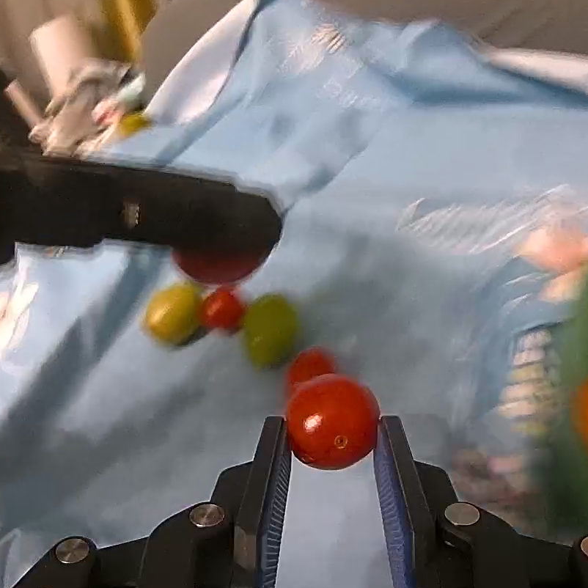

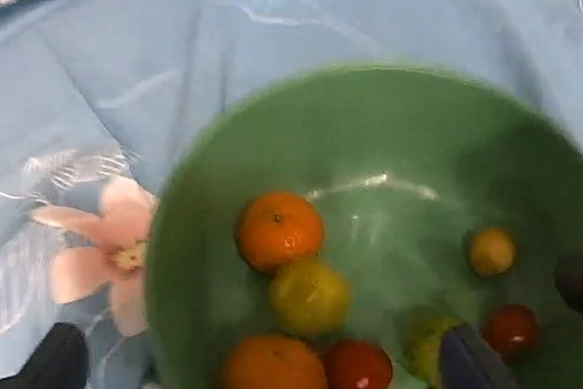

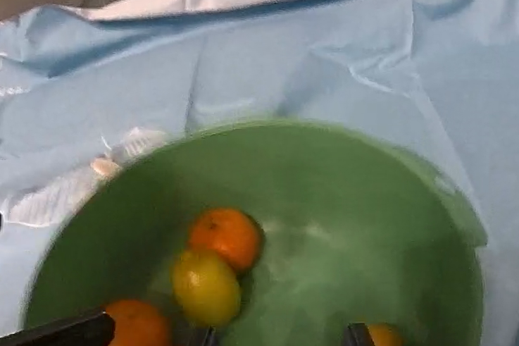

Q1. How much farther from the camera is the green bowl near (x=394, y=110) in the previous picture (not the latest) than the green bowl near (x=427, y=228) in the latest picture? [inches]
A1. 1.9 inches.

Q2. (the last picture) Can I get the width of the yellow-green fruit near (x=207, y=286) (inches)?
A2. Roughly 1.8 inches.

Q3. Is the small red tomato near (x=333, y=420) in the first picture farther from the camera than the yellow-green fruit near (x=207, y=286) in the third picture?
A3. No.

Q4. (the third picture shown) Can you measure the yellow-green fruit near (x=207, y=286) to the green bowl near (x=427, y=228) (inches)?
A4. Roughly 4.7 inches.

